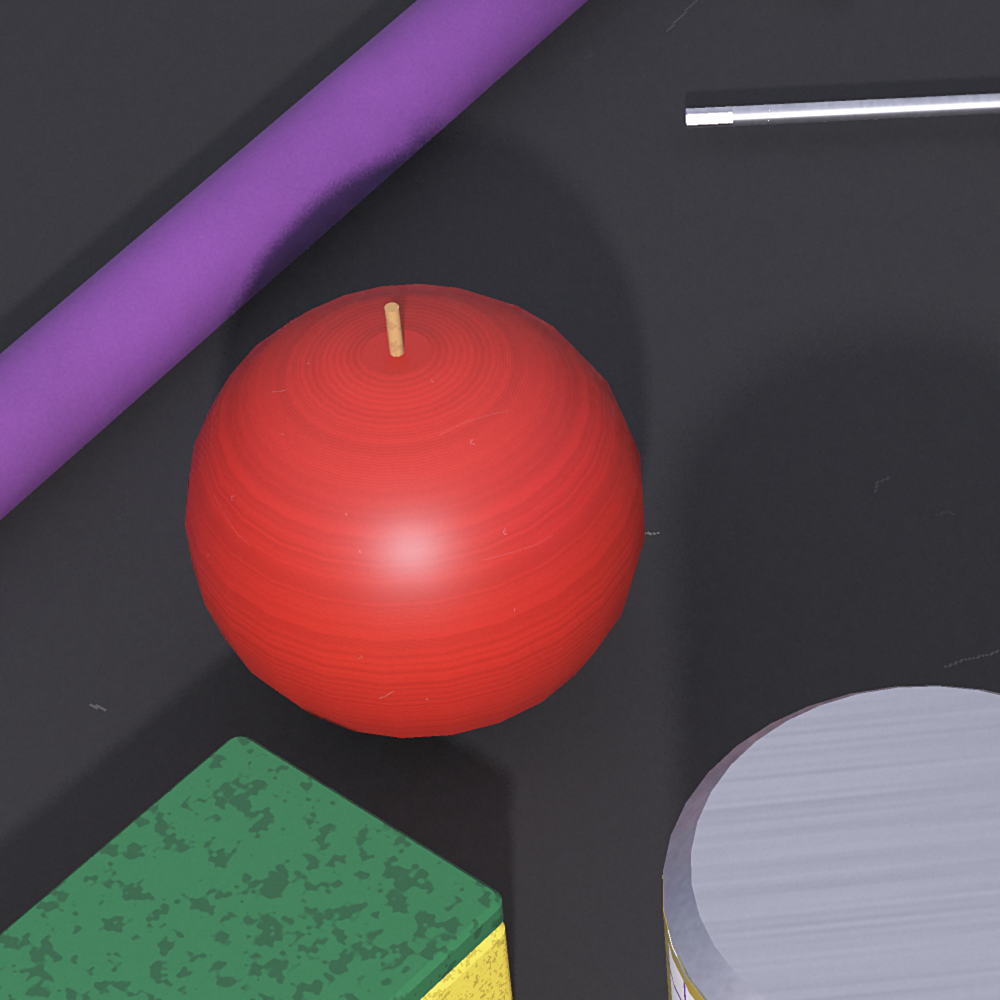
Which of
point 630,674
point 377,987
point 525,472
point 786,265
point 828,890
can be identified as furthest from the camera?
point 786,265

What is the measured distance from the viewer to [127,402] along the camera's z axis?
748 millimetres

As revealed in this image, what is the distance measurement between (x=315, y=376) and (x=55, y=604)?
3.83 inches

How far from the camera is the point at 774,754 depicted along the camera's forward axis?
532 millimetres

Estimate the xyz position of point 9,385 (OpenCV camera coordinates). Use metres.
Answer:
(-0.095, -0.022, 0.730)

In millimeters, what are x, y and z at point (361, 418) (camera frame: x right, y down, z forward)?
(-24, -14, 643)

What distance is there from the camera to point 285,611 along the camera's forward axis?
64.8cm

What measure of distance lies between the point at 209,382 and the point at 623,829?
0.150 m

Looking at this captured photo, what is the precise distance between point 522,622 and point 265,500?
4.9cm

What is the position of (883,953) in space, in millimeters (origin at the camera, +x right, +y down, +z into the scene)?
(51, 61, 505)

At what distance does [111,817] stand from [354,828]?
6.9 centimetres

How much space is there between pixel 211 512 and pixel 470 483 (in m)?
0.049

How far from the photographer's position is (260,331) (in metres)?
0.775

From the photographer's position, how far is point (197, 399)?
76.1cm

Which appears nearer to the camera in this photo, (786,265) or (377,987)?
(377,987)

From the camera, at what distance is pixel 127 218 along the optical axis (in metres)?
0.805

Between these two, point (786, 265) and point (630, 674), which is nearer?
point (630, 674)

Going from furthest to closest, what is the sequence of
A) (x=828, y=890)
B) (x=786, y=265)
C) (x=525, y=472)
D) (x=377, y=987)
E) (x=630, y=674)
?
1. (x=786, y=265)
2. (x=630, y=674)
3. (x=525, y=472)
4. (x=377, y=987)
5. (x=828, y=890)

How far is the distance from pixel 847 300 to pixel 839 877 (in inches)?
10.70

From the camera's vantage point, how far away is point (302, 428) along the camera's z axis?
0.646 meters

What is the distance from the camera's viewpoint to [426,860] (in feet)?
2.042

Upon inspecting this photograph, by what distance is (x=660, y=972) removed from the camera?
2.119 ft
